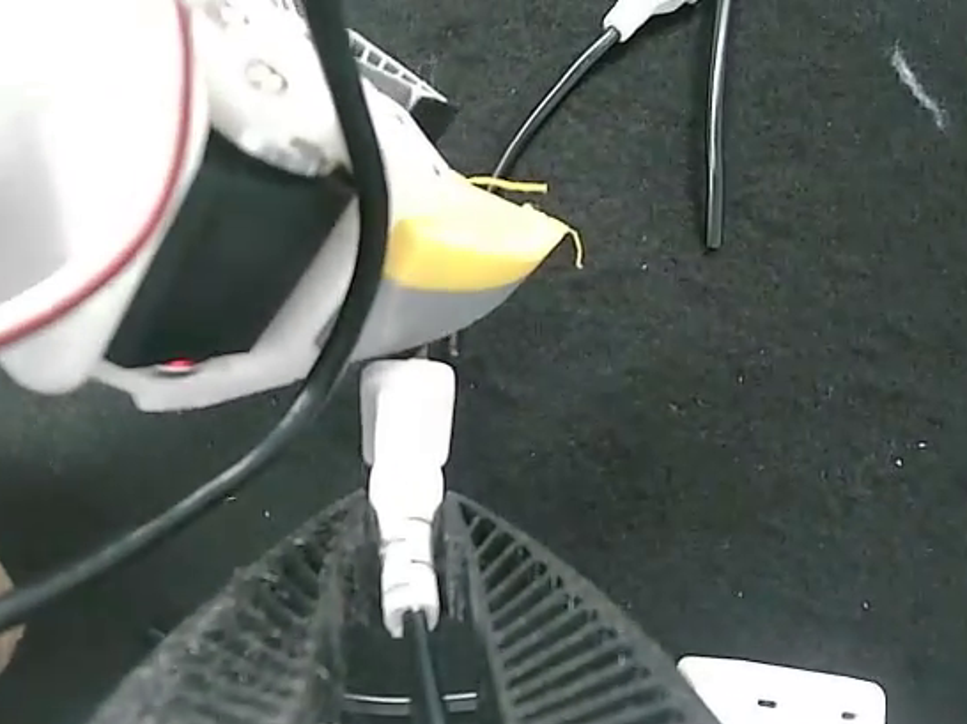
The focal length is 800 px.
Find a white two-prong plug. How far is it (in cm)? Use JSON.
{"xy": [406, 420], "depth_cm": 13.4}
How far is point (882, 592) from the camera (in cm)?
22.9
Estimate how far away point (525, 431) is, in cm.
22.5
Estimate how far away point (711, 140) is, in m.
0.247
